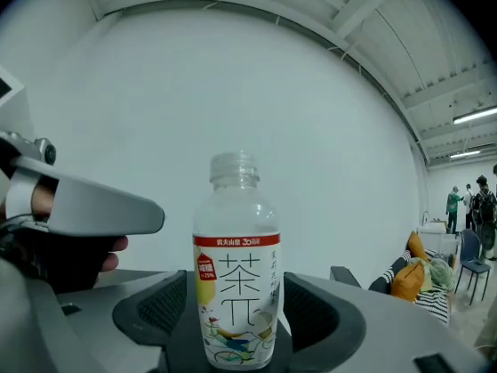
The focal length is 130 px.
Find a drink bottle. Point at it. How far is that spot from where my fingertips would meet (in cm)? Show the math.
Where the fingertips would meet: at (222, 269), depth ~ 10.7 cm
Drink bottle: at (237, 271), depth ~ 7.2 cm
Forward = object depth - fingertip depth = 7.2 - 10.7 = -3.5 cm
Right of the fingertips ~ 1.1 cm
Down from the fingertips ~ -1.6 cm
Straight-line distance = sqrt(forward**2 + right**2 + down**2) = sqrt((-3.5)**2 + 1.1**2 + (-1.6)**2) = 4.0 cm
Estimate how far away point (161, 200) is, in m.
0.365
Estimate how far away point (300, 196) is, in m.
0.460
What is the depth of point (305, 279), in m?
0.069
